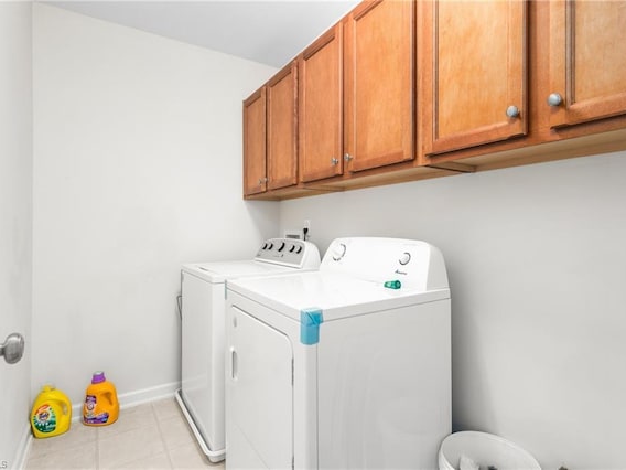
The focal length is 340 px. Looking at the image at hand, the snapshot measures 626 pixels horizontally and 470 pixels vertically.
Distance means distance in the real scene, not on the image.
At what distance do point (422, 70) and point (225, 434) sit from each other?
1.89m

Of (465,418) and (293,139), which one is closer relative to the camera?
(465,418)

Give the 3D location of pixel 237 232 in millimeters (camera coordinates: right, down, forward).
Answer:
(-604, -23, 2709)

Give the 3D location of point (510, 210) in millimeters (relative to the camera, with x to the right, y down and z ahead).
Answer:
(760, -96, 1303)

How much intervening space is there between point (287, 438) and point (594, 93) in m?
1.29

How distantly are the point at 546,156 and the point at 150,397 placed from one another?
2.68 meters

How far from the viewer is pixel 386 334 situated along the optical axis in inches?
46.1

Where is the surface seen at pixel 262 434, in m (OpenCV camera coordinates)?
(-0.18, 0.73, 1.25)

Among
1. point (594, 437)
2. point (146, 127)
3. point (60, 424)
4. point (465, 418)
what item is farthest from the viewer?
point (146, 127)

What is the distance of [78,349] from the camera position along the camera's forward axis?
2178 mm

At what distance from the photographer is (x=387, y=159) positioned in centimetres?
139

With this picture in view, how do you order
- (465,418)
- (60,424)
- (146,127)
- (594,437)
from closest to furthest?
(594,437)
(465,418)
(60,424)
(146,127)

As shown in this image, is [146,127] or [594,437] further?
[146,127]

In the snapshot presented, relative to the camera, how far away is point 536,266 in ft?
4.04

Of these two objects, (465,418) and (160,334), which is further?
(160,334)

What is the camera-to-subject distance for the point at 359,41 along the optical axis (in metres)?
1.51

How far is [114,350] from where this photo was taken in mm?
2282

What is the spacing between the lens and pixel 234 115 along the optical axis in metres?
2.66

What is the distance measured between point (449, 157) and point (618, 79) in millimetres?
470

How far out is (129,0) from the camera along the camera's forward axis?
1998mm

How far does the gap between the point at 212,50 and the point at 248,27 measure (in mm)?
458

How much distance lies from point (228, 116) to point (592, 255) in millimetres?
2409

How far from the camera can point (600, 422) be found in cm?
108
